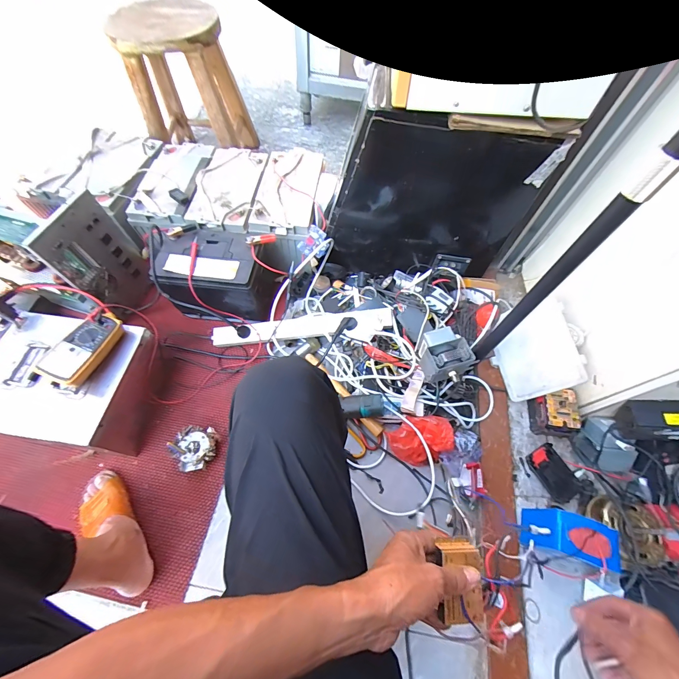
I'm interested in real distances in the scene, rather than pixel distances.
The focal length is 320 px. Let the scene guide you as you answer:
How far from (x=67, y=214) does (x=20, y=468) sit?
0.58 meters

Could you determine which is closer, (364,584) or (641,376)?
(364,584)

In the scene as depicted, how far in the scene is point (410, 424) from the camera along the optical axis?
29.24 inches

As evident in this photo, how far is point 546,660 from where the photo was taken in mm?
600

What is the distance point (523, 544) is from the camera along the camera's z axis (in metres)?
0.64

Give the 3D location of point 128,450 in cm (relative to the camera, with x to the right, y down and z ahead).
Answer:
(-49.2, 25.9, 75.3)

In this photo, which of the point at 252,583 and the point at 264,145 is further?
the point at 264,145

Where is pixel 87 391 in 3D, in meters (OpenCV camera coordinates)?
(-0.518, 0.106, 0.662)

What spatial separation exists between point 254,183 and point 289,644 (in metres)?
0.94

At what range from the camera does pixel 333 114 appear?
1.37 metres

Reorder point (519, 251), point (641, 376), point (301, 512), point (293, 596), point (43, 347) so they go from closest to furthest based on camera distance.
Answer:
point (293, 596), point (301, 512), point (641, 376), point (43, 347), point (519, 251)

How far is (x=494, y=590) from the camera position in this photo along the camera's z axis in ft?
1.19

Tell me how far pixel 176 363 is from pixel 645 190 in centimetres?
93.2

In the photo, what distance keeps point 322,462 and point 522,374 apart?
0.64 metres

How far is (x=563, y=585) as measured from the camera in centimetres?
63.5

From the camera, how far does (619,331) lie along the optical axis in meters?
0.67

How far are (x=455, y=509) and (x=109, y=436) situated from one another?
752 mm

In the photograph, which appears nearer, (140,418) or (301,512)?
(301,512)

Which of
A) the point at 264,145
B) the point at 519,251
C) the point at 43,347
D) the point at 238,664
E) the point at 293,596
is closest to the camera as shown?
the point at 238,664

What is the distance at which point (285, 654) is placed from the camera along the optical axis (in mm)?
264

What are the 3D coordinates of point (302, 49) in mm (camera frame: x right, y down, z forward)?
(-132, -1056, 1145)

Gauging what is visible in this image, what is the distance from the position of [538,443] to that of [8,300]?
1253 millimetres

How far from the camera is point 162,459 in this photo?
2.514 ft
